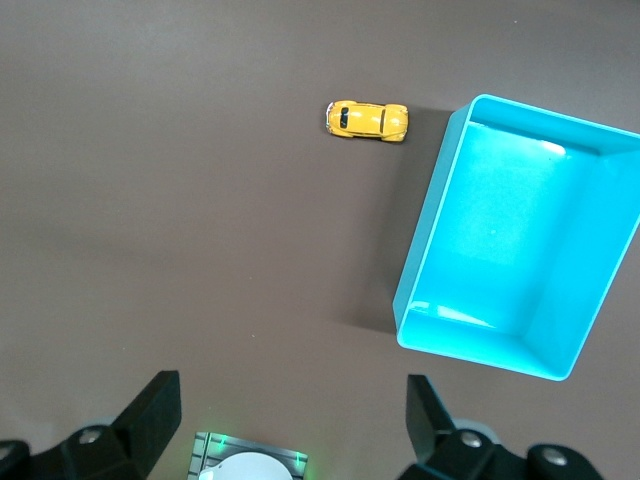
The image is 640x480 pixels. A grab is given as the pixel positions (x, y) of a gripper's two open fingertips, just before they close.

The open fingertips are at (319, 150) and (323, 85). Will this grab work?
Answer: No

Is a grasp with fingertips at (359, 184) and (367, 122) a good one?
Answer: No

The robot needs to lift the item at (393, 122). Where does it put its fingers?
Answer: [[364, 144], [369, 96]]

